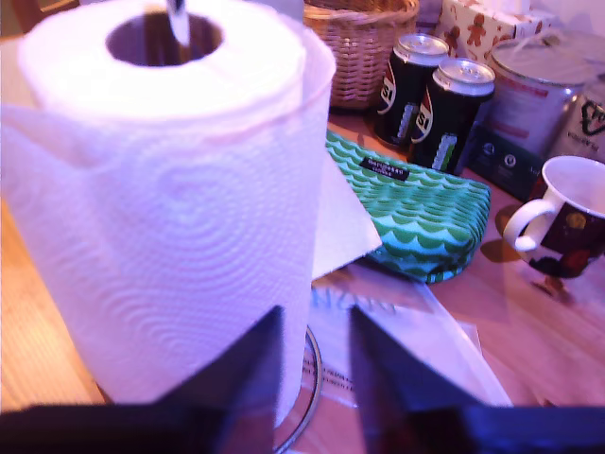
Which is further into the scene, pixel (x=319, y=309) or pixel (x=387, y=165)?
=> Pixel (x=387, y=165) is farther.
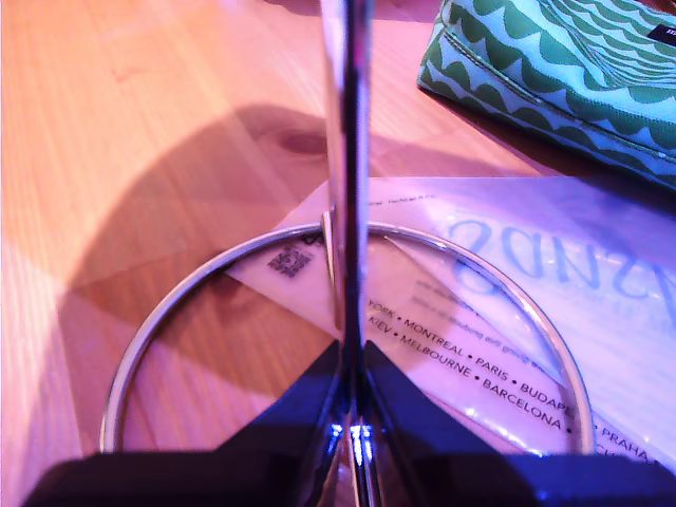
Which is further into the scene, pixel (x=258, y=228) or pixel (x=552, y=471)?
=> Pixel (x=258, y=228) is farther.
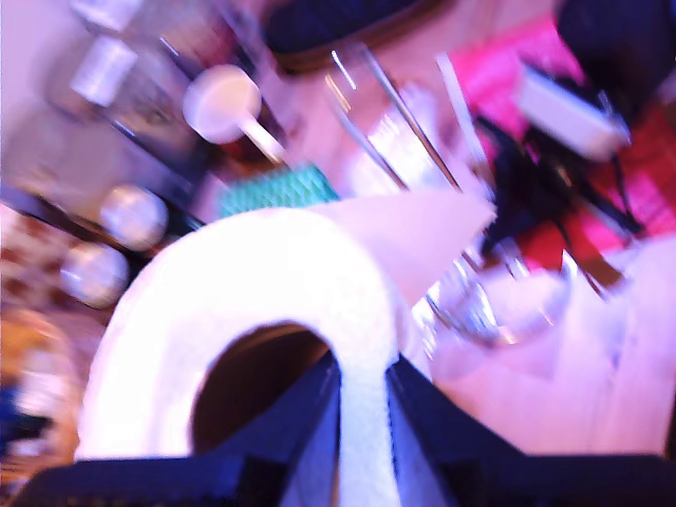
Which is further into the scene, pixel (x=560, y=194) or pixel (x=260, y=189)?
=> Pixel (x=260, y=189) is farther.
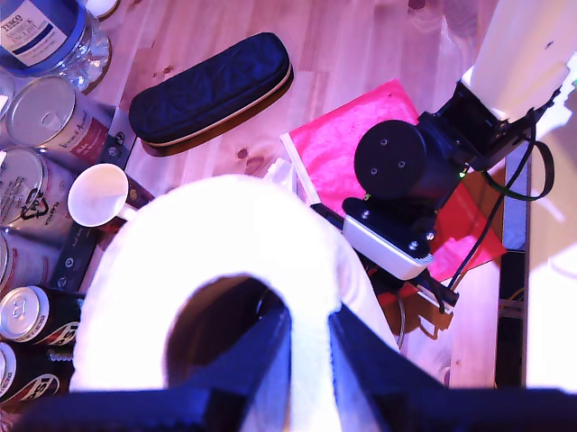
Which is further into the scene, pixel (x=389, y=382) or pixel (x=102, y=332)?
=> Pixel (x=102, y=332) is farther.
